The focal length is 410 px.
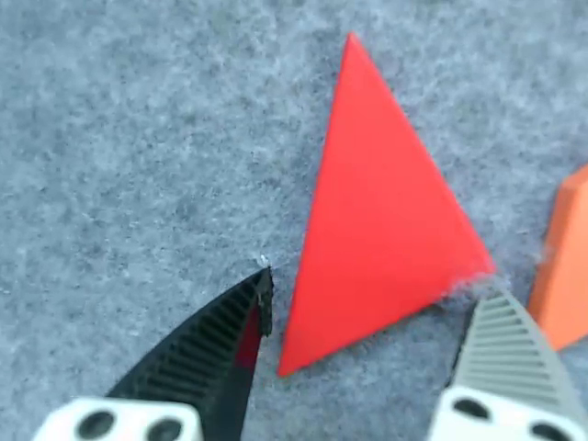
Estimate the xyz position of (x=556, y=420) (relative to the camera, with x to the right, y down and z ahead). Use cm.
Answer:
(4.5, 3.4, 7.0)

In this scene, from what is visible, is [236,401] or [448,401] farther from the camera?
[236,401]

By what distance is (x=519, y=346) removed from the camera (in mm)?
90

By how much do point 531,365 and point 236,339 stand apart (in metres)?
0.064

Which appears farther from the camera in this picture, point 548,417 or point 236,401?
point 236,401

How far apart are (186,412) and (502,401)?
0.056 m

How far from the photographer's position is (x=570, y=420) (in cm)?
7.0

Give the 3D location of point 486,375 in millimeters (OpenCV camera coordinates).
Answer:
(39, 30, 83)

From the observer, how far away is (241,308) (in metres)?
0.110

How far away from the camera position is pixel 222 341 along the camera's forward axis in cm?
9.9

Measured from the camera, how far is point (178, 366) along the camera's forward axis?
9.0 centimetres

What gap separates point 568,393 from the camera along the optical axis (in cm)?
7.8

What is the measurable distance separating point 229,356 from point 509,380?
2.29 inches

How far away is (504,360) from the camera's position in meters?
0.087

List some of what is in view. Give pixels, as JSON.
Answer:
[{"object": "red triangle", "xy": [377, 212]}, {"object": "worktop", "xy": [110, 138]}]

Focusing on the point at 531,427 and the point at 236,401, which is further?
the point at 236,401

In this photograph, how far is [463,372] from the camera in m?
0.084
